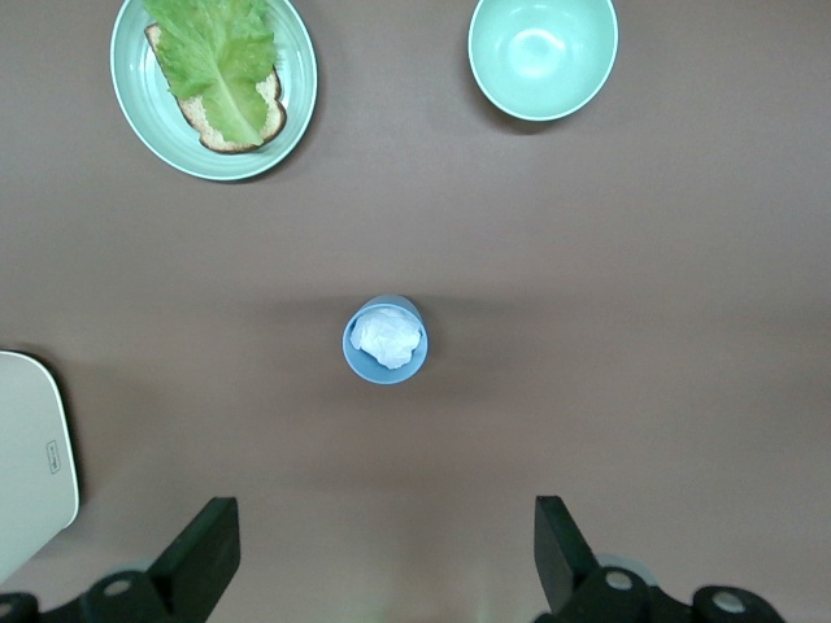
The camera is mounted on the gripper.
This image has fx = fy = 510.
Does the end effector need a leftward or rightward shift to align with the paper-stuffed blue cup? Reply in plain English.
In this image, the paper-stuffed blue cup sits on the gripper's left.
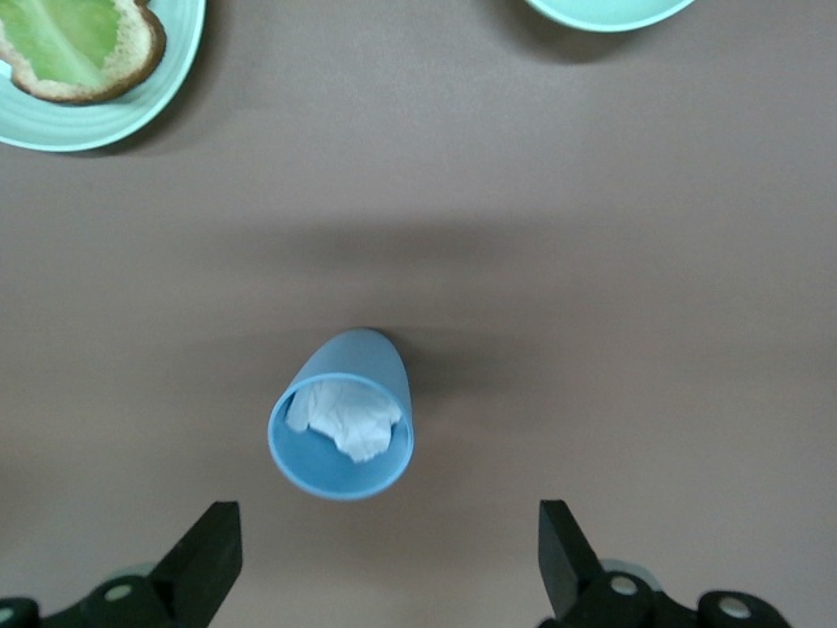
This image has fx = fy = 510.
Does the end effector need a leftward or rightward shift to align with the paper-stuffed blue cup located at (356, 369)? Reply in plain English.
In this image, the paper-stuffed blue cup located at (356, 369) sits on the gripper's left.
